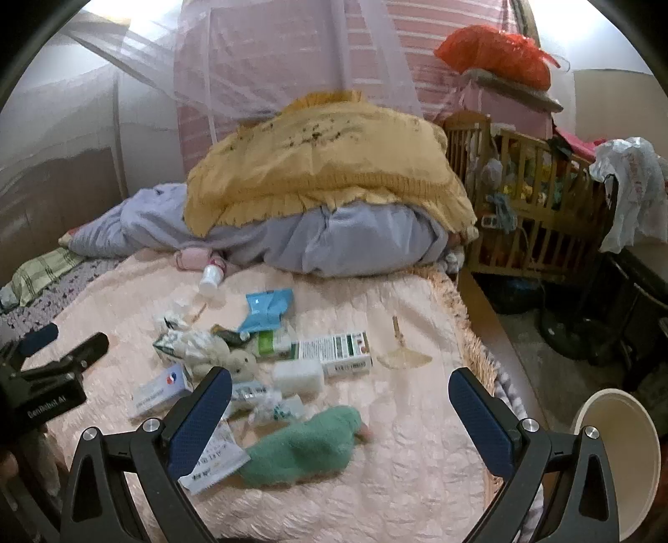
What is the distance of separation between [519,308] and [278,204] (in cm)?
115.8

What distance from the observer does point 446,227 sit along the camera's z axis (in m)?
0.432

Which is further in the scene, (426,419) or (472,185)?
(472,185)

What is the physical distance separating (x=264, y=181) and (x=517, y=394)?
0.566 m

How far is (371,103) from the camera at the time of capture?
58.7 centimetres

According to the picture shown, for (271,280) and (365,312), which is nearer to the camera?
(365,312)

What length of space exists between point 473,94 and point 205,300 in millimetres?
1344

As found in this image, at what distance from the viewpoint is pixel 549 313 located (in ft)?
3.200

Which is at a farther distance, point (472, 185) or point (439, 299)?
point (472, 185)

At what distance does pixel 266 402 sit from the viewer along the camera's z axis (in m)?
0.260

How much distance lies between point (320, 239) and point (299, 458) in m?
0.350

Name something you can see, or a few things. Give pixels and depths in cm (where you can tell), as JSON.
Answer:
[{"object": "white bin", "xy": [618, 455]}, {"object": "green sock", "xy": [305, 447], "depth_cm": 19.6}, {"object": "green-and-white box", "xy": [334, 351], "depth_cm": 32.5}, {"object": "wooden crib", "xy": [535, 201], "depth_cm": 76.7}, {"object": "white foam block", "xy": [299, 376], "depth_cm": 28.3}]

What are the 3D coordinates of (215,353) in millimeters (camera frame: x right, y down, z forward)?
(-159, 76, 309)

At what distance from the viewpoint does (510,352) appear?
1.052ft

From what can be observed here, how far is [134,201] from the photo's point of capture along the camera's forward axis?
85.7 cm

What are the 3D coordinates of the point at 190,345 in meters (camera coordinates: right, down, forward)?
(-0.193, 0.065, 0.299)

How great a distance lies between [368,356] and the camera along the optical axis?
0.311m

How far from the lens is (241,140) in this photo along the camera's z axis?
1.827 ft
